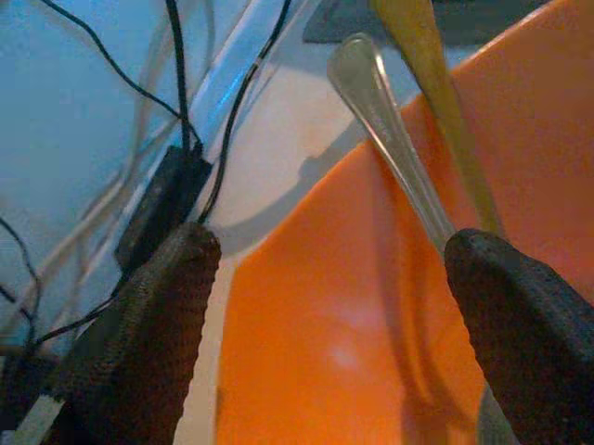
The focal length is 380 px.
The silver utensil at (x=390, y=129) sits 11.8 centimetres from the camera.
Taking depth into account, pixel (x=470, y=98) and the silver utensil at (x=390, y=129) are 2.6 centimetres apart.
As the crow flies, pixel (x=48, y=240) to pixel (x=459, y=76) is 42.2 centimetres.
